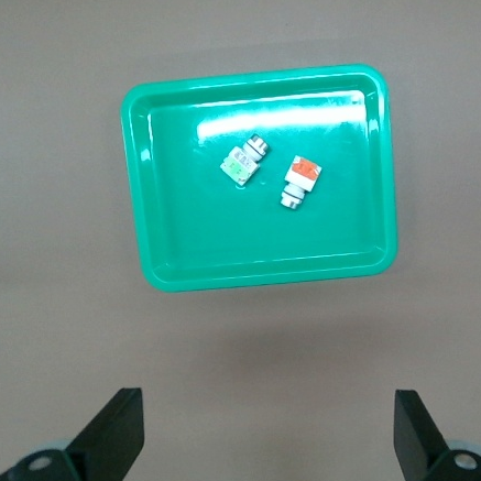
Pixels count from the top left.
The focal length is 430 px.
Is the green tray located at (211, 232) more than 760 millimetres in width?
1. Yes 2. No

2

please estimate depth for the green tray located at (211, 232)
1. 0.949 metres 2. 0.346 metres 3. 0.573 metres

3

